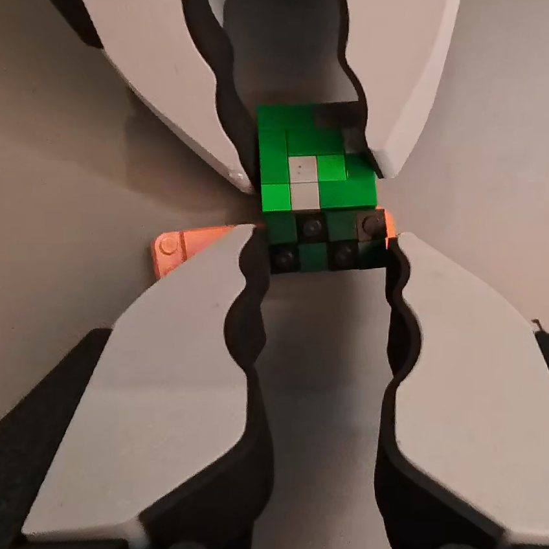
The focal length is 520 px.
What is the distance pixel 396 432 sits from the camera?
0.239ft

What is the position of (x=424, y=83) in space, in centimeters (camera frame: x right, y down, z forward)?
(3.5, -4.4, 11.7)

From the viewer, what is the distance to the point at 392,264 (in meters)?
0.12

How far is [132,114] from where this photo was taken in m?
0.17

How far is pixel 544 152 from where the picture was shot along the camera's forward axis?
163 mm

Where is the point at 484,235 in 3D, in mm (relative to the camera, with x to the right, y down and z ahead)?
(69, -13, 164)

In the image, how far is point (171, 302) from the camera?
0.334 feet

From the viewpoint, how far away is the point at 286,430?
16.7 centimetres

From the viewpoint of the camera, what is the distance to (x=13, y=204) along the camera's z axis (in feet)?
0.56

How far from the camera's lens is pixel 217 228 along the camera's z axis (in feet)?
0.52

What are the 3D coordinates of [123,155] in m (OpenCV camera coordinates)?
(-0.046, -0.037, 0.168)

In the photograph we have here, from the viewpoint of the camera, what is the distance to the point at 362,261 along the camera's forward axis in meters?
0.14
